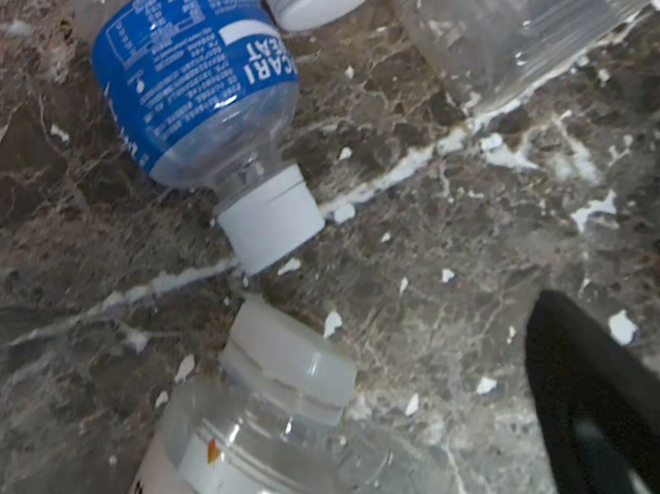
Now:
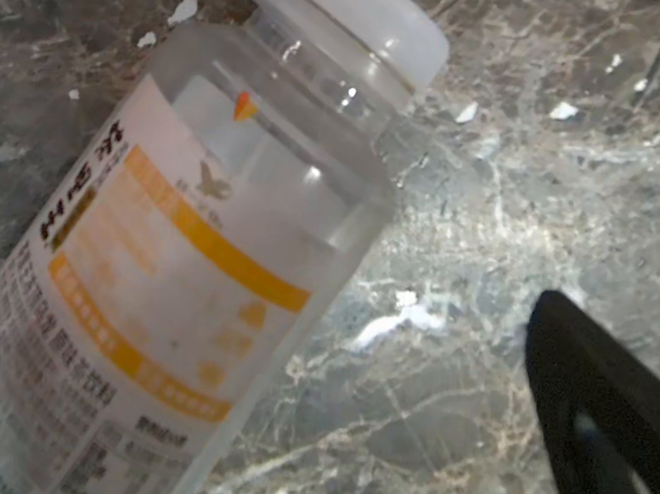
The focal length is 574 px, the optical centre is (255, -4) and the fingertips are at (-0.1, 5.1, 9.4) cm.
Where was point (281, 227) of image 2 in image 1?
out of view
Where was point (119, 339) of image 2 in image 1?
out of view
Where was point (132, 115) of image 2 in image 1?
[146, 473]
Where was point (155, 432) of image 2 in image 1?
out of view
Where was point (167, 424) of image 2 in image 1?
out of view
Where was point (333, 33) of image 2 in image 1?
[269, 380]
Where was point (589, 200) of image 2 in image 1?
[533, 464]
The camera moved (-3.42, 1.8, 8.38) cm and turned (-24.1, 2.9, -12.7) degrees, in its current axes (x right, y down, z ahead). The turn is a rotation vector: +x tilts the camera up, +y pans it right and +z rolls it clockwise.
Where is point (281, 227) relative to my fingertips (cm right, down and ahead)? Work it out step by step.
In image 1: out of view, so can't triangulate
Estimated depth ≈ 9.5 cm
Right of the camera ≈ 0.4 cm
Down from the camera ≈ 3.6 cm
Offset = (right, down, depth) - fingertips = (0.4, 3.6, 9.5) - (-0.1, 5.1, 9.4) = (0.5, -1.5, 0.1) cm
Between the fingers? maybe
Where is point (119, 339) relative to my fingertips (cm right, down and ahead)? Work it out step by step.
In image 1: out of view, so can't triangulate
Estimated depth ≈ 9.6 cm
Right of the camera ≈ -2.3 cm
Down from the camera ≈ 5.4 cm
Offset = (right, down, depth) - fingertips = (-2.3, 5.4, 9.6) - (-0.1, 5.1, 9.4) = (-2.2, 0.3, 0.2) cm
Between the fingers? maybe
